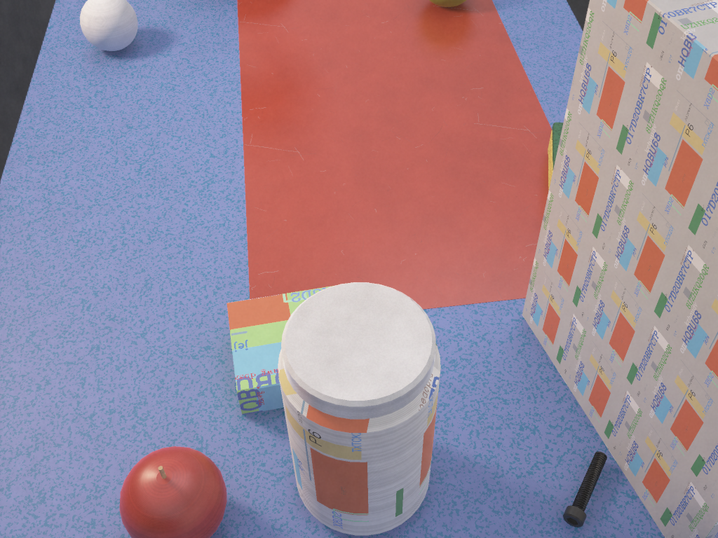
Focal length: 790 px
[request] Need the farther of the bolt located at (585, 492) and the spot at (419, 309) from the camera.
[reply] The bolt located at (585, 492).
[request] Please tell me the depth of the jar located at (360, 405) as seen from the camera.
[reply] 0.367 m.
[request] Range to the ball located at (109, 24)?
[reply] 0.785 m.
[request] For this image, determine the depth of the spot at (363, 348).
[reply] 0.387 m.
